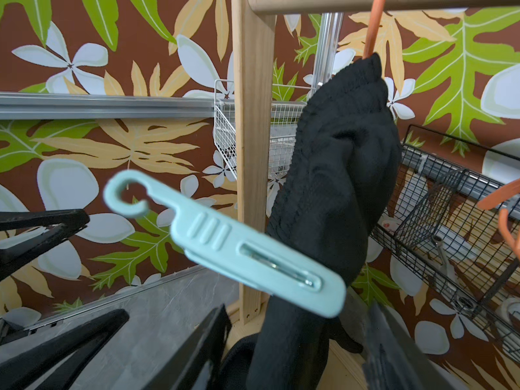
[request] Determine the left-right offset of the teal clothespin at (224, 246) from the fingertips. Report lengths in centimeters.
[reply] Maybe 2.5 cm left.
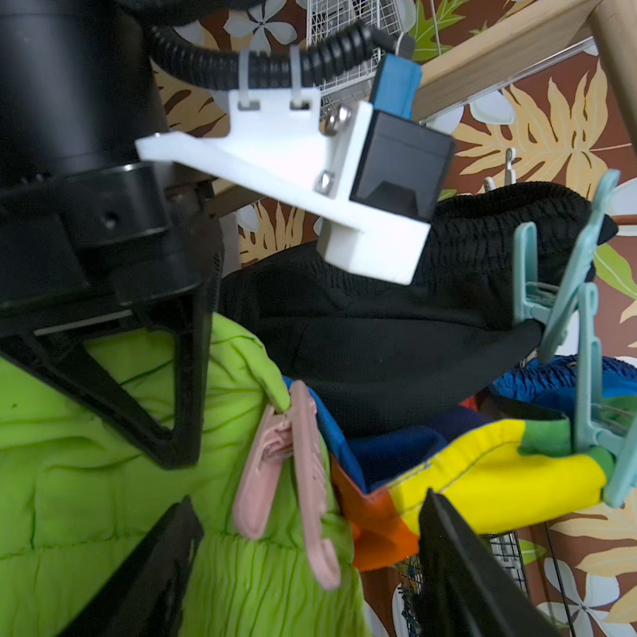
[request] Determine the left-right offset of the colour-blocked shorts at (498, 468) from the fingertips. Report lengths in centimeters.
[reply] Maybe 6.7 cm right.
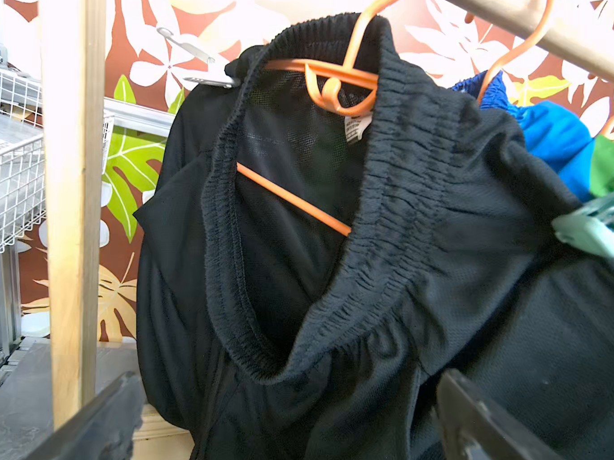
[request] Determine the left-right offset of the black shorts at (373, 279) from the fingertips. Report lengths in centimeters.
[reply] Maybe 4.9 cm right.
